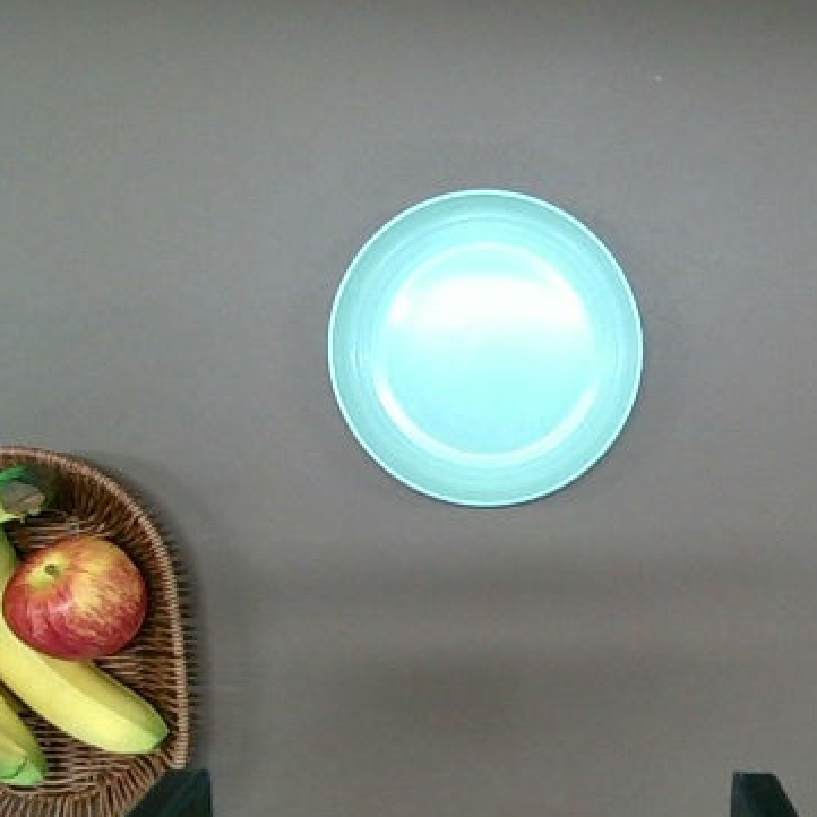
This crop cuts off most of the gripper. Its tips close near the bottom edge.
fingertips to the red apple at <73, 598>, forward component along the gripper's pointing direction only? Answer: About 35 centimetres
Euclidean distance, fingertips → the pale mint-green plate at <483, 349>? Answer: About 43 centimetres
What left-right shift would put the TCP in line with the red apple at <73, 598>? Answer: 26 centimetres left
